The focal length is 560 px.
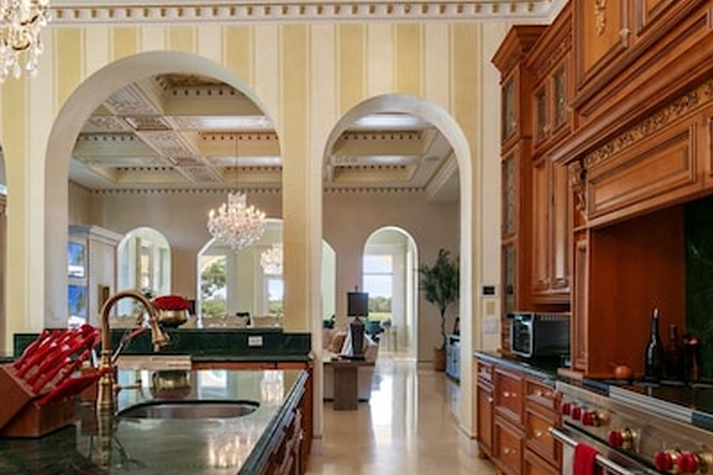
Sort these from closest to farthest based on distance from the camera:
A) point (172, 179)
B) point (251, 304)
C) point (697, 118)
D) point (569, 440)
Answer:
point (697, 118) < point (569, 440) < point (172, 179) < point (251, 304)

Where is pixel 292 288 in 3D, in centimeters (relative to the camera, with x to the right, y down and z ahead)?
(-56, 45, 479)

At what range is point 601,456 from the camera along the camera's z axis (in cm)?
231

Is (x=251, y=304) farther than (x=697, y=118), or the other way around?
(x=251, y=304)

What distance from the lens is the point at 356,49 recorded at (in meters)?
4.94

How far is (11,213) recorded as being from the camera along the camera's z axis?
15.4ft

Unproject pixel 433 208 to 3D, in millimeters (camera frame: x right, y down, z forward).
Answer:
(1524, -559, 11565)

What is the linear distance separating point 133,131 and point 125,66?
9.91 feet

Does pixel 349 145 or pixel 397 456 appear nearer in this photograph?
pixel 397 456

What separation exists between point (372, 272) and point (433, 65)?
1086 centimetres

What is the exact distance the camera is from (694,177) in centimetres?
213

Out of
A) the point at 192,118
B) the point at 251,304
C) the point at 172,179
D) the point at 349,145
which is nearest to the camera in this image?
the point at 192,118

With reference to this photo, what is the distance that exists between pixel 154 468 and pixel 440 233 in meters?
10.6

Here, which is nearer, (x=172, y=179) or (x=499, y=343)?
(x=499, y=343)

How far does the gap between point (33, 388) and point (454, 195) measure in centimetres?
1012

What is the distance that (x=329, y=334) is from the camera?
10.3m

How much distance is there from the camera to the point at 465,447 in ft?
15.9

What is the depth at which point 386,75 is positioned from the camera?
494 cm

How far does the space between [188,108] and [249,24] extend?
256 cm

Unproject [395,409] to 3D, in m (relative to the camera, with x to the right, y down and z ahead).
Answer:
(0.47, 2.11, 6.72)

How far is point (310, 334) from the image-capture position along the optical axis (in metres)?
4.74

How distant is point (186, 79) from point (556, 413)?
560cm

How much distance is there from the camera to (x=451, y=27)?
5008 millimetres
